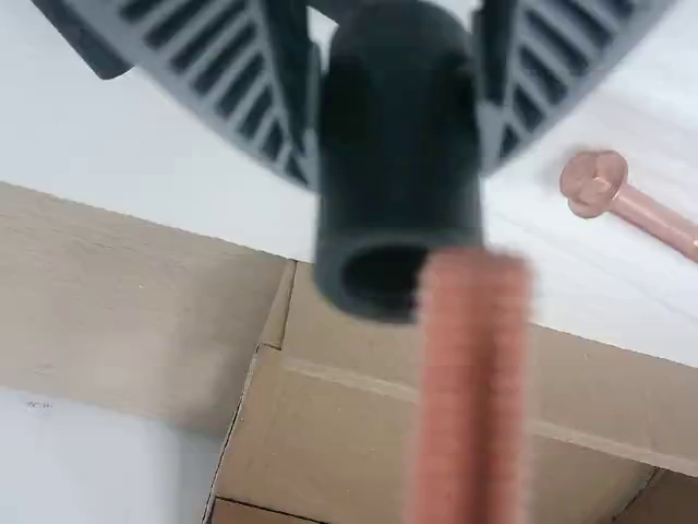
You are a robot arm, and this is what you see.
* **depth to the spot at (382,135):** 105 millimetres
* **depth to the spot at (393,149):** 103 millimetres
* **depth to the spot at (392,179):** 101 millimetres
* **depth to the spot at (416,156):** 103 millimetres
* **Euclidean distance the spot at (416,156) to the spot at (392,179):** 7 millimetres
